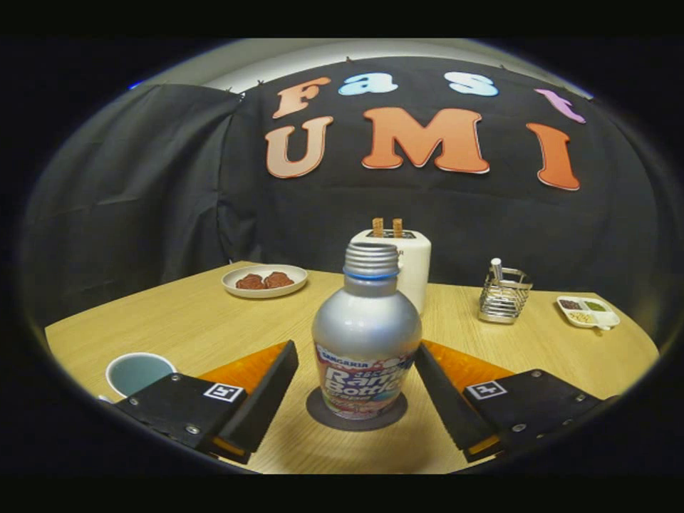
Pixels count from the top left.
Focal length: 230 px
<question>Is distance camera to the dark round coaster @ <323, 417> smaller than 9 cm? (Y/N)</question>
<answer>N</answer>
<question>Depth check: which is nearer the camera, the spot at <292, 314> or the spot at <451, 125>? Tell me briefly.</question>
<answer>That's the spot at <292, 314>.</answer>
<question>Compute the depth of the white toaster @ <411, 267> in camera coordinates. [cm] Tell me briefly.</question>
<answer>35.0 cm from the camera.</answer>
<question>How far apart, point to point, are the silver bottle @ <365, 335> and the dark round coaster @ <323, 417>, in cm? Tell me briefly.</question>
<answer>That's roughly 12.6 cm.</answer>
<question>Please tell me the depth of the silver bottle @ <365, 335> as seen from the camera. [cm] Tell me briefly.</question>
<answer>Roughly 11.4 cm.</answer>
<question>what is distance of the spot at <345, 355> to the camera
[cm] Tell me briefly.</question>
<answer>It's about 11.7 cm away.</answer>
